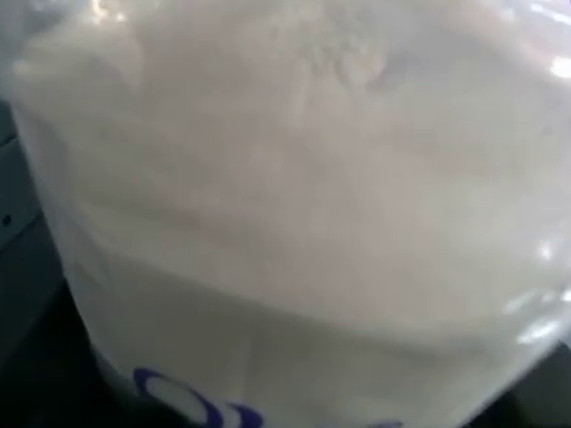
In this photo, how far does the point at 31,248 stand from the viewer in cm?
22.1

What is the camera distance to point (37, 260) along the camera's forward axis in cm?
21.7

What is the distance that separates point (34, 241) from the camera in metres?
0.224

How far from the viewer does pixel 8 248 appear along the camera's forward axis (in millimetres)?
220

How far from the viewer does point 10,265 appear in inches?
8.39
